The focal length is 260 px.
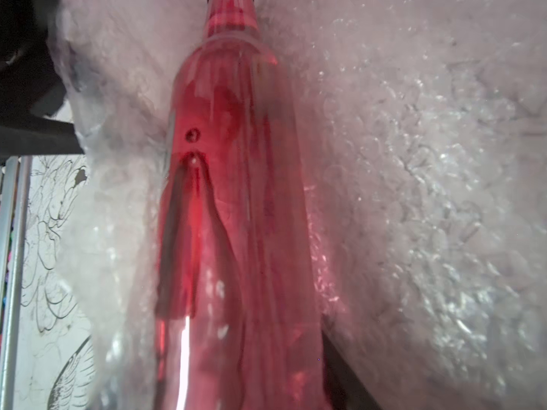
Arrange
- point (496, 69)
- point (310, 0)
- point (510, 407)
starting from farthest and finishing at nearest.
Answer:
point (310, 0)
point (496, 69)
point (510, 407)

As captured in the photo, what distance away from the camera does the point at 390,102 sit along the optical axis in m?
0.118

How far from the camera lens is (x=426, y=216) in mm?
104

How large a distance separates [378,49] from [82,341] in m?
0.221

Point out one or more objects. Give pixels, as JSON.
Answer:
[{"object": "wine bottle", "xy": [229, 207]}]

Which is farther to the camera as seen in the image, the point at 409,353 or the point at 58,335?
the point at 58,335

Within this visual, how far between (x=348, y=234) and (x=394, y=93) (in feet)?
0.200

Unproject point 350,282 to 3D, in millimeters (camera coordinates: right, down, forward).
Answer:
(28, 28, 106)

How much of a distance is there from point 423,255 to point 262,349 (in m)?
0.071

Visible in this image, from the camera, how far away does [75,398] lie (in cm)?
13.4

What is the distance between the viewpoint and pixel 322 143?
0.406ft

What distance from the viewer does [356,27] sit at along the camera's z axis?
0.436ft

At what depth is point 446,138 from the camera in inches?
4.26

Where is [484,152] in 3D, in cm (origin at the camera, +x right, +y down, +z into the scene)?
(7.4, -1.8, 10.4)

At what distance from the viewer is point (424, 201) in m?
0.105

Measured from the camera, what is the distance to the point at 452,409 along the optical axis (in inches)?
3.54

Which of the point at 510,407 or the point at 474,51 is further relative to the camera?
the point at 474,51

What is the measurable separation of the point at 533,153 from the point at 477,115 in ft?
0.066
